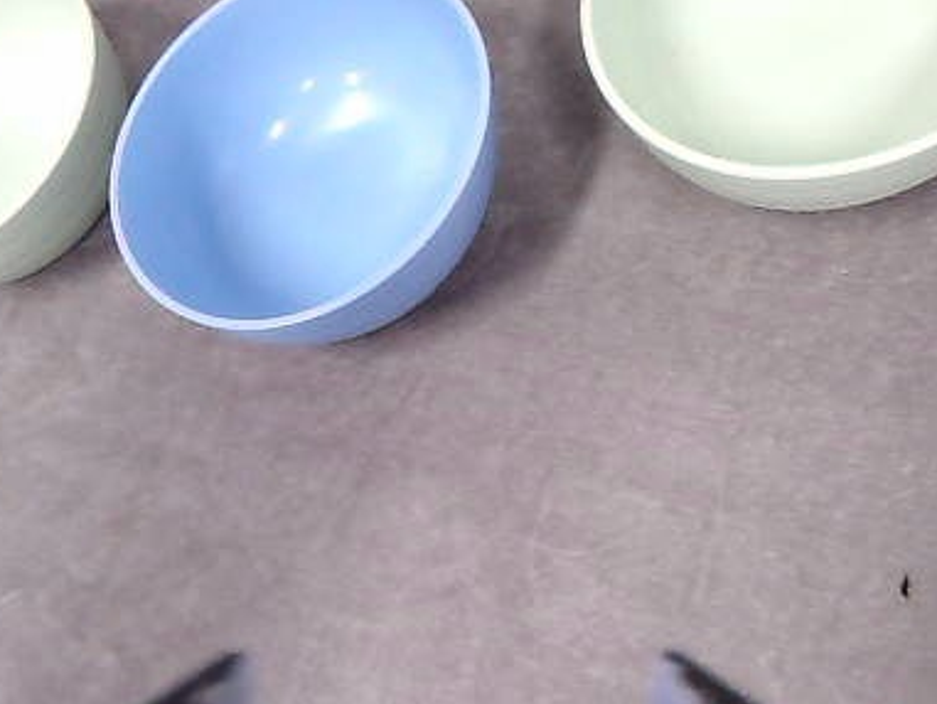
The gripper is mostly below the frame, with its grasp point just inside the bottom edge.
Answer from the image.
Along the gripper's pointing direction, the blue bowl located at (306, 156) lies ahead of the fingertips by 315 mm.
Lining the jaws up with the blue bowl requires a translation of 55 mm to the left and 30 mm up.
